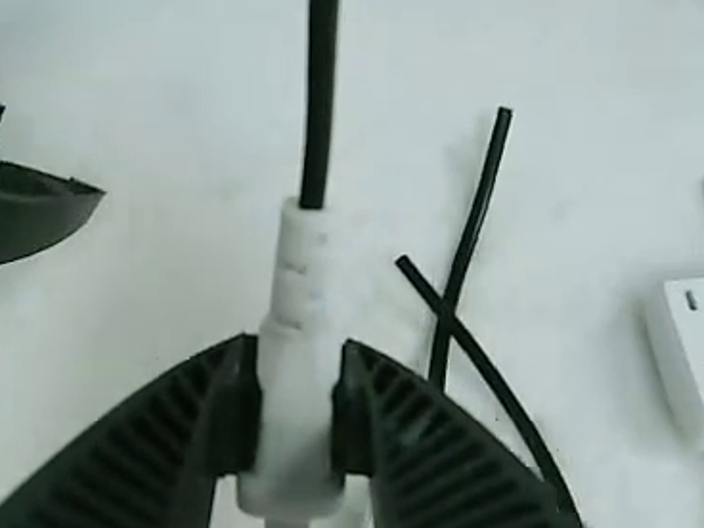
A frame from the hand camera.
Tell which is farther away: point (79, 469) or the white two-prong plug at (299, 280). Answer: the white two-prong plug at (299, 280)
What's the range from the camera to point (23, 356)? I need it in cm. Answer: ~26.6 centimeters
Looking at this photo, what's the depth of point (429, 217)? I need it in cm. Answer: ~29.3 centimeters
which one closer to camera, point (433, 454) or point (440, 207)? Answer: point (433, 454)
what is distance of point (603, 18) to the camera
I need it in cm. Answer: ~34.2 centimeters
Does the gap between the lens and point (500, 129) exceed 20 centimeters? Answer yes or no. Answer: yes
